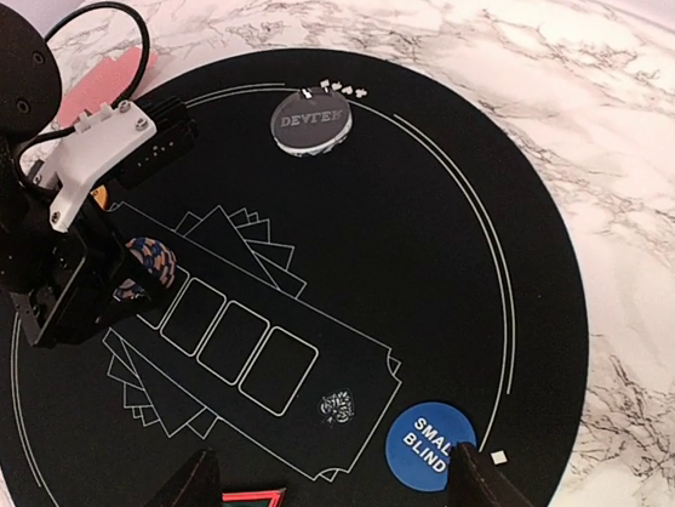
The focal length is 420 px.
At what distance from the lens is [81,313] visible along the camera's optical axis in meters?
0.19

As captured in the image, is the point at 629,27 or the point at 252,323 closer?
the point at 252,323

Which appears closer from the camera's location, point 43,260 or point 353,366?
point 43,260

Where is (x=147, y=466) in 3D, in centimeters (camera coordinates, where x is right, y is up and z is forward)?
(-12.3, -13.8, 22.8)

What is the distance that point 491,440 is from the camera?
199 mm

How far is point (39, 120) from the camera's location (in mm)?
108

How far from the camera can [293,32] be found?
0.36 metres

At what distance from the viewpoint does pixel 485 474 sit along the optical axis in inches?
2.99

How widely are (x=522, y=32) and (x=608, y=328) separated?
255 mm

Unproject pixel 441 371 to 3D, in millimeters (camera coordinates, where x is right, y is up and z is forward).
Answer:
(57, -65, 219)

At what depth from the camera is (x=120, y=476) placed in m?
0.23

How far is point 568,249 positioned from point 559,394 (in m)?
0.09

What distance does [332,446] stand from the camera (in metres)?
0.21

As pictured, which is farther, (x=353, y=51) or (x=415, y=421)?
(x=353, y=51)

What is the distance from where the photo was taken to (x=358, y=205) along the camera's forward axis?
269mm

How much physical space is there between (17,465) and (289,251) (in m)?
0.29

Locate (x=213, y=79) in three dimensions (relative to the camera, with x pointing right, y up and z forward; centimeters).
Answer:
(-11.2, 15.9, 34.9)

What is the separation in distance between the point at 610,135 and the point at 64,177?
34.9 centimetres

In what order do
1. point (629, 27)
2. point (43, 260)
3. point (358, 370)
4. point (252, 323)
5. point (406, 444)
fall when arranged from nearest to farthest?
point (43, 260) < point (406, 444) < point (358, 370) < point (252, 323) < point (629, 27)

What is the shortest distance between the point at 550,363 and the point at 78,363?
32.2 cm

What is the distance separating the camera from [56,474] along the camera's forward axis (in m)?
0.24

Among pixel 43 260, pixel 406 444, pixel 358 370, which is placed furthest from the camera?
pixel 358 370

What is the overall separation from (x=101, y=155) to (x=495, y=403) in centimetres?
24.1
